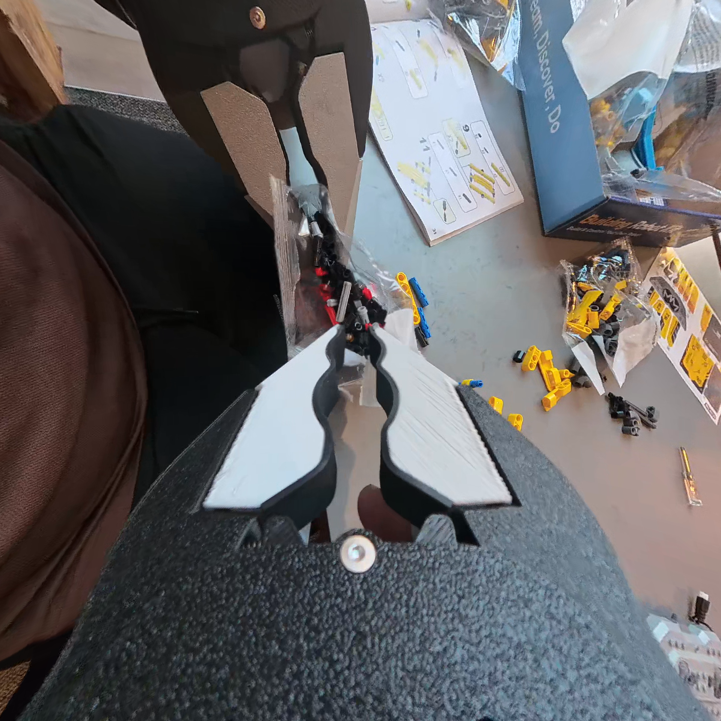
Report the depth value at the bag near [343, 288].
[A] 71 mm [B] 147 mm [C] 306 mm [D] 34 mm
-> B
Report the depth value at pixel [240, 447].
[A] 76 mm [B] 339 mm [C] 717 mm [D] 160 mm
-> A
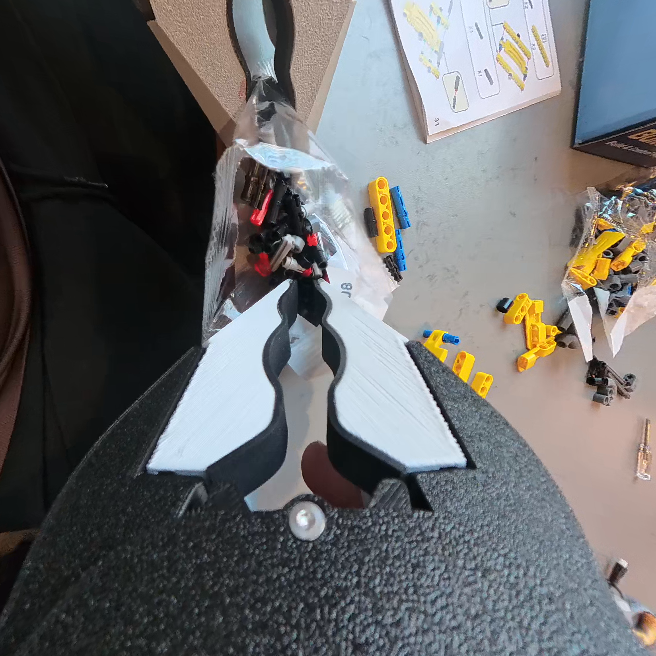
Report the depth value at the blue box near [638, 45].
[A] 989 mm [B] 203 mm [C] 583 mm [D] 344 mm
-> B
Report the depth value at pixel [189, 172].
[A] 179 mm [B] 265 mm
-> B
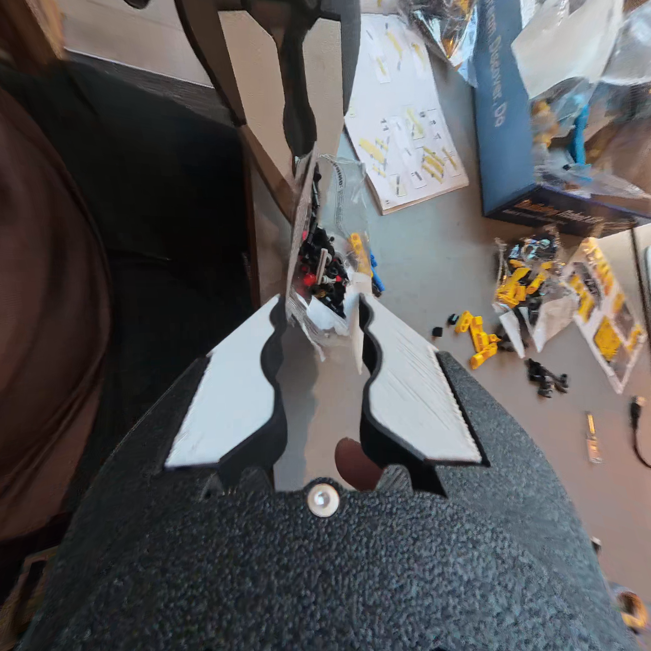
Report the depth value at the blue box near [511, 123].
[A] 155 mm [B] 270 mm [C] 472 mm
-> B
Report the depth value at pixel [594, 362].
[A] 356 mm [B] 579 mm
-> A
